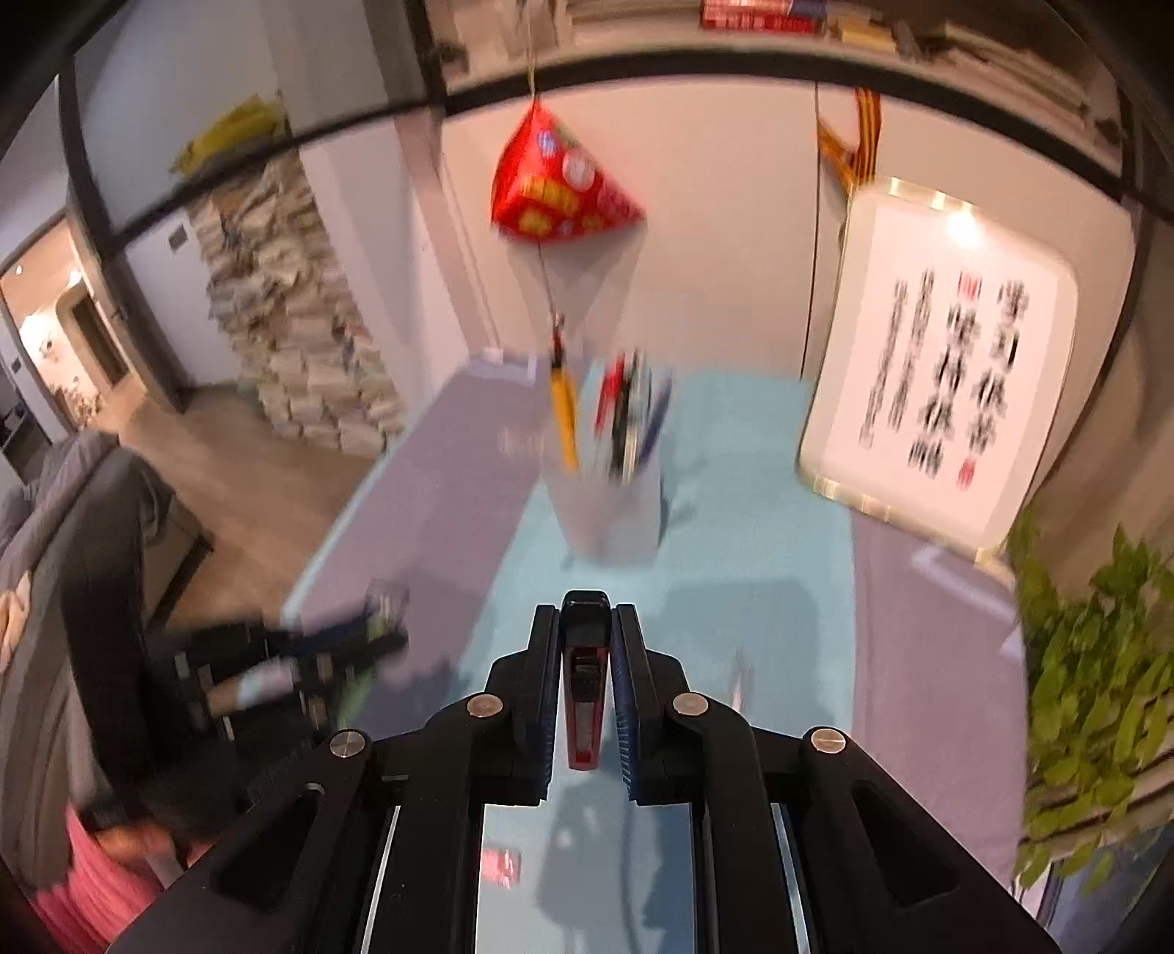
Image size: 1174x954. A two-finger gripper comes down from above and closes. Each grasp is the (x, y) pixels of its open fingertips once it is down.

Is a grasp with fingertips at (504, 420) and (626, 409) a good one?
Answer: No

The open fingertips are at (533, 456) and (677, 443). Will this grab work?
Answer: Yes

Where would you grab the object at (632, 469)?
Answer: [[532, 462], [677, 438]]

